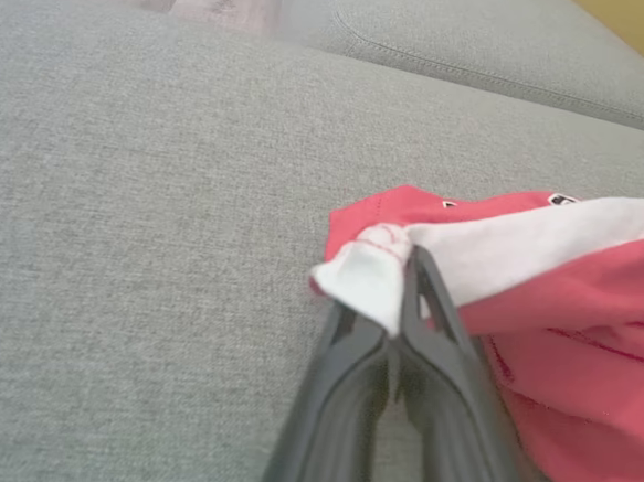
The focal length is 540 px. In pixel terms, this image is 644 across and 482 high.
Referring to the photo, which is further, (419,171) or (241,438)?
(419,171)

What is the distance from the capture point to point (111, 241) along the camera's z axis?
182mm

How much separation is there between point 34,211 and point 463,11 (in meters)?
0.581

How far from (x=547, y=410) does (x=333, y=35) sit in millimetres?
518

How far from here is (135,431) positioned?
0.461 feet

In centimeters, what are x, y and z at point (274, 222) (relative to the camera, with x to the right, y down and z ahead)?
(-1.7, -0.7, 20.6)

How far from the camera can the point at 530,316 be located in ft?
0.410

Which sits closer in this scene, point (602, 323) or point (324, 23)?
point (602, 323)

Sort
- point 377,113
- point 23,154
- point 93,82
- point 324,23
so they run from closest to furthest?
point 23,154 → point 93,82 → point 377,113 → point 324,23

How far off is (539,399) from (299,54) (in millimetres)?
278

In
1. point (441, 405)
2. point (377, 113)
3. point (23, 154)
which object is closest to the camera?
point (441, 405)

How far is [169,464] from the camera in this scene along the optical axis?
0.136 m

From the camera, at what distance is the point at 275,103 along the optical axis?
0.279 meters

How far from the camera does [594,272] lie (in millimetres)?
131

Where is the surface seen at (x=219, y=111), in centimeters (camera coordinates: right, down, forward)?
(-4.7, -6.1, 25.9)

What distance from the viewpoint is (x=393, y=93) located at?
1.099 ft

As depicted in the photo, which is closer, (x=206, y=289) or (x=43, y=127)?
(x=206, y=289)

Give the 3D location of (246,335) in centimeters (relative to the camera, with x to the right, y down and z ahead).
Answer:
(-2.2, 2.8, 16.6)

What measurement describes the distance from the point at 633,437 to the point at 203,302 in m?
0.128

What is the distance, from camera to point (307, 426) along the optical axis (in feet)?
0.221

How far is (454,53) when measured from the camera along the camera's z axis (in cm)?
57.1

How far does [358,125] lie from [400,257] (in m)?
0.197
